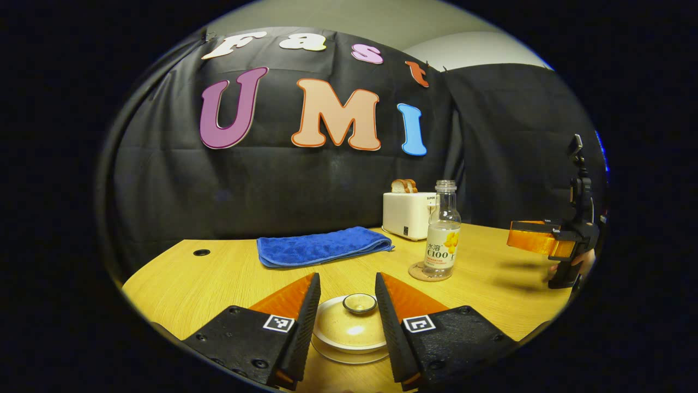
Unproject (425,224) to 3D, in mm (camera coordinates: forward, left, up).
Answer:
(481, -230, -86)

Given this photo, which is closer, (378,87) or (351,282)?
(351,282)

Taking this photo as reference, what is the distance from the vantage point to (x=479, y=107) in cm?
70.7

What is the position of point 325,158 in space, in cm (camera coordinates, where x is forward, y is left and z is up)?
(57.4, 7.7, 15.7)

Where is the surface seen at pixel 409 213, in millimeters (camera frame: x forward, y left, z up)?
(493, -181, -47)

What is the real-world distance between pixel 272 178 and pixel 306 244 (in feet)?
0.884

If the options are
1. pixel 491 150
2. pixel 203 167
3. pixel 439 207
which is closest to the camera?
pixel 439 207

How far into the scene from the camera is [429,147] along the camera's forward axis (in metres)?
0.725

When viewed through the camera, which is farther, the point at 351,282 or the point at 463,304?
the point at 351,282

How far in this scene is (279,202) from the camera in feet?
1.748

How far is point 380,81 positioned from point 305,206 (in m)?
0.723

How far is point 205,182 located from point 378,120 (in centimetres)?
69.3

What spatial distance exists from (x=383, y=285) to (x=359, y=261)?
0.873 ft

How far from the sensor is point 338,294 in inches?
9.42

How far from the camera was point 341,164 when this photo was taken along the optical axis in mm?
595

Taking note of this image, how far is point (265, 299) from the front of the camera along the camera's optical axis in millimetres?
91

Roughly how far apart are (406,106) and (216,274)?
0.956 metres

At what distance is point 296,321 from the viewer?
70 millimetres

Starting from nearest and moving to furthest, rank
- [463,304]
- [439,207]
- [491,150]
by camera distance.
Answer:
[463,304] → [439,207] → [491,150]

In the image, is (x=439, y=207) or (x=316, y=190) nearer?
(x=439, y=207)

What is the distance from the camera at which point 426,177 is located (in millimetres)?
716

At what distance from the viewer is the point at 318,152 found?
56.4cm

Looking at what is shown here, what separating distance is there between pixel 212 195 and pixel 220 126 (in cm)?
25.7
